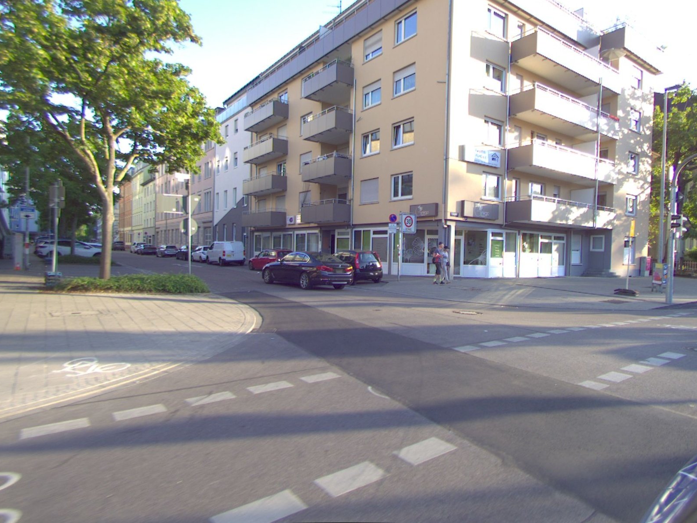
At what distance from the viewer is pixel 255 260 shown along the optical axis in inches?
1122

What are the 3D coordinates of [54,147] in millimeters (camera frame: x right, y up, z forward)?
(-10903, 4080, 15885)

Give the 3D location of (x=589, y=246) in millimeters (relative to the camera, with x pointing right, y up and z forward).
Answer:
(15833, 994, 28589)

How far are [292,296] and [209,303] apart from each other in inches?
112

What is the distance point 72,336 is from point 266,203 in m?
30.7

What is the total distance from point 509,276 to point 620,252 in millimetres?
10480

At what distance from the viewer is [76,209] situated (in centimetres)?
2918

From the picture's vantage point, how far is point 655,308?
13.2 m

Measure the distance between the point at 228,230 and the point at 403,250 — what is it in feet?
86.3

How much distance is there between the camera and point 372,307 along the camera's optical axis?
1152 cm

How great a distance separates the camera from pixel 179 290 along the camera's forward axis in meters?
14.0

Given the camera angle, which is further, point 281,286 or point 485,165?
point 485,165

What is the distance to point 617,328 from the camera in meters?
8.73

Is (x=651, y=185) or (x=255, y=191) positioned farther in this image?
(x=255, y=191)

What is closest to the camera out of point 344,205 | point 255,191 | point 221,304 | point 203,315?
point 203,315

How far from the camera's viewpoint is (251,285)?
17.5m

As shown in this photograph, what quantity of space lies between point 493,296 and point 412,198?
8.64 m

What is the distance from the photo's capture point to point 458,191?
21.0 meters

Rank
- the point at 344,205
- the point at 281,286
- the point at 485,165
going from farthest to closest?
the point at 344,205 > the point at 485,165 > the point at 281,286

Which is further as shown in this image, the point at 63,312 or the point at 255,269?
the point at 255,269

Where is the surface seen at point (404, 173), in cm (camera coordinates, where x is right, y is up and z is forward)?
(299, 462, 2345)

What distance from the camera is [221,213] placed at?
4631 centimetres

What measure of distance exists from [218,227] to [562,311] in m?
40.7
